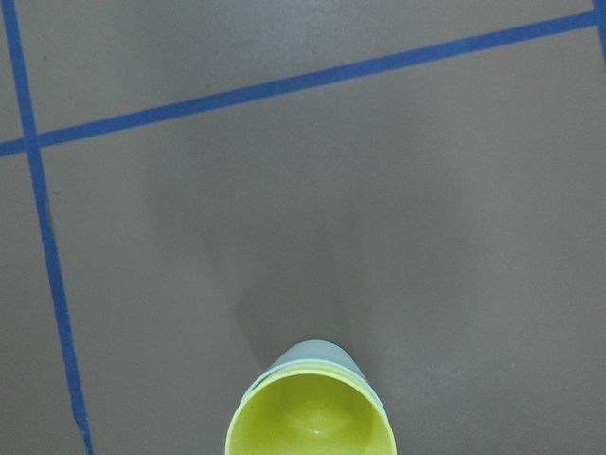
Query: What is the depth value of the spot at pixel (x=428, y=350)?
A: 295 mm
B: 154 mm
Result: A
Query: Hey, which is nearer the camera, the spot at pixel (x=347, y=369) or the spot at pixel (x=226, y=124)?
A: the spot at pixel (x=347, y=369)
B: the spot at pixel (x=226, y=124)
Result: A
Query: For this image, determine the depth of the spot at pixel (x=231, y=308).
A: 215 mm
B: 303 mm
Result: B
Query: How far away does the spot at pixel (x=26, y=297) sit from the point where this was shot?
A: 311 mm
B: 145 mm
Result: A
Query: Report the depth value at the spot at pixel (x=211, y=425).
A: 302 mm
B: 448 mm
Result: A
